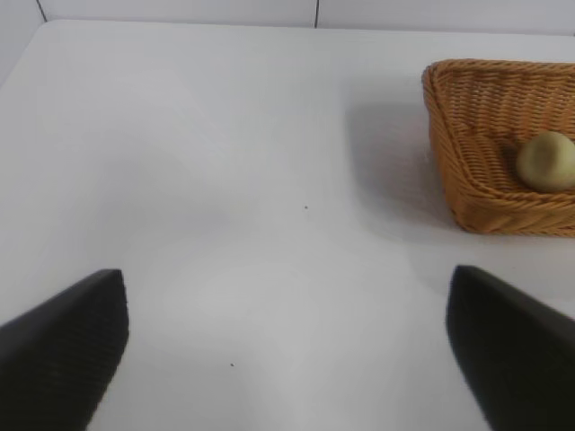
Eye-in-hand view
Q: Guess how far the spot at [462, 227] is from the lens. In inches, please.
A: 17.6
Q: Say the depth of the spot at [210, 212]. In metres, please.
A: 0.450
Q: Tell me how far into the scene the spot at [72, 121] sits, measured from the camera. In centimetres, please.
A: 52.2
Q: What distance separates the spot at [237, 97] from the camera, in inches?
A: 22.3
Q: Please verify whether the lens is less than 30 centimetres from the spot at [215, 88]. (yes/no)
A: No.
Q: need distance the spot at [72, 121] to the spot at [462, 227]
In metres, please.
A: 0.432
